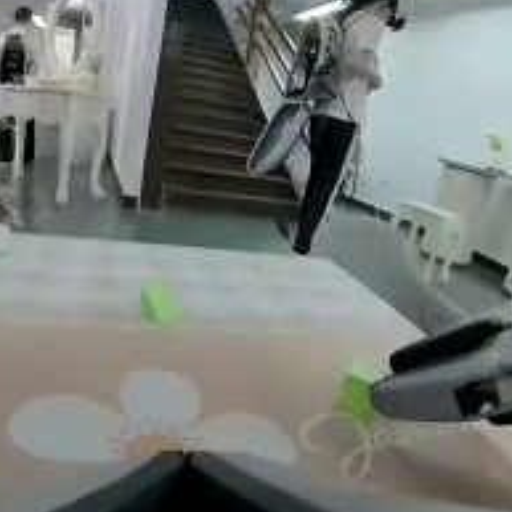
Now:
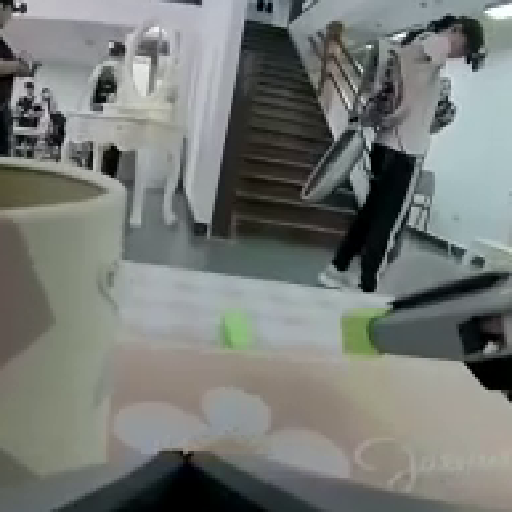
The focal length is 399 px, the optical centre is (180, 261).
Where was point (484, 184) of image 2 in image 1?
[409, 149]
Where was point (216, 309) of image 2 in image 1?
[141, 281]
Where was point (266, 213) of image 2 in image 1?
[196, 184]
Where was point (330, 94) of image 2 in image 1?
[257, 63]
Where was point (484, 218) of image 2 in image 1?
[409, 182]
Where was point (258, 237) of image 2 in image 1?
[189, 208]
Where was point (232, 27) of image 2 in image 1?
out of view
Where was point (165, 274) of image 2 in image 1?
[85, 248]
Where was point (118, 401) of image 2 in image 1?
[24, 397]
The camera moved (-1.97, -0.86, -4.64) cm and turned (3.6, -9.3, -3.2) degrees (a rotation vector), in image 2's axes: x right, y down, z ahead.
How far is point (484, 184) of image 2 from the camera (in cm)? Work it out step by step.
Match in image 1: (409, 149)
Lens distortion: too large to triangulate
Depth by eye ≈ 312.5 cm
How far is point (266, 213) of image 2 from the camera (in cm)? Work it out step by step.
Match in image 1: (196, 184)
Lens distortion: small
With the camera's turn undone = (196, 184) rotated by (-3.6, 9.3, 3.2) degrees = (265, 211)
Shift in y = 211 - 213 = -2 px, too small to triangulate
Depth by eye ≈ 312.9 cm
